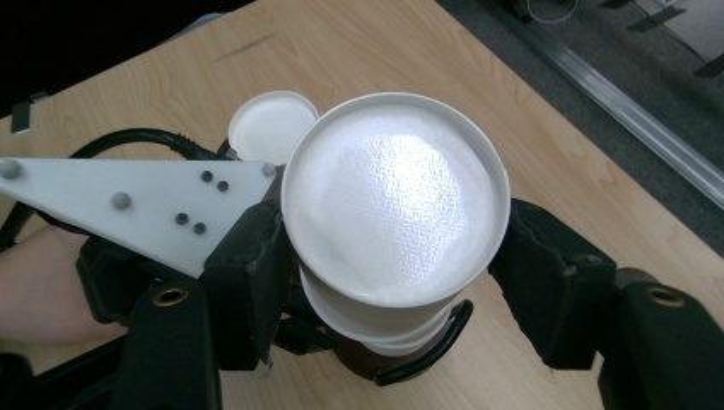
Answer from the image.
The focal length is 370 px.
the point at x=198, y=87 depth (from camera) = 45.4 cm
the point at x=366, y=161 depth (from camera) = 9.2 cm
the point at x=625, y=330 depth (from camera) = 6.1 cm
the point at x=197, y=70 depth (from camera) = 46.6 cm
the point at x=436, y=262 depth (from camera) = 8.4 cm
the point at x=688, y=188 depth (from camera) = 101.5 cm
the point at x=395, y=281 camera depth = 8.3 cm
